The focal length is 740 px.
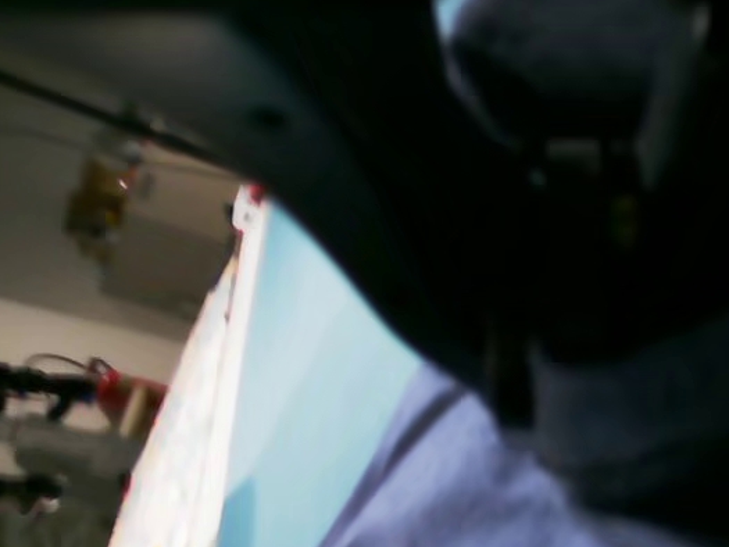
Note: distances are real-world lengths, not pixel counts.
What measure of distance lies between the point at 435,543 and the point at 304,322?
36.1cm

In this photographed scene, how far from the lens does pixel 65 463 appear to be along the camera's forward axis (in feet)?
5.57

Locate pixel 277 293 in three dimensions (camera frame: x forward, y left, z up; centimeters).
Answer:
(74.5, 8.2, -2.0)

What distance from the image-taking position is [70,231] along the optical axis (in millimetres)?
3894

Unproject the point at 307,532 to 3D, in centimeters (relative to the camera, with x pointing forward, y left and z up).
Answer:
(41.6, 3.2, -14.2)

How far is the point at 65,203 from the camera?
12.836 feet

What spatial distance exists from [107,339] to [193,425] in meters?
2.90

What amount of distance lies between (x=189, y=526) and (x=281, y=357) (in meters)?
0.27

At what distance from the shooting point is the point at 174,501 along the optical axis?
938 mm

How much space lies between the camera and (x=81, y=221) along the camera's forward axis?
153.59 inches

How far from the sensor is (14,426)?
1.71 m

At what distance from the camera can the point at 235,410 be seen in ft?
2.50

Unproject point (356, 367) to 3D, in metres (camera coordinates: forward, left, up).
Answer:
(0.429, 0.006, -0.053)

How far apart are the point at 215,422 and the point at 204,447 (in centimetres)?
3.2

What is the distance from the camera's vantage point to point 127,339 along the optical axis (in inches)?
149.49

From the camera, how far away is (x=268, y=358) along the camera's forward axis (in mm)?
675
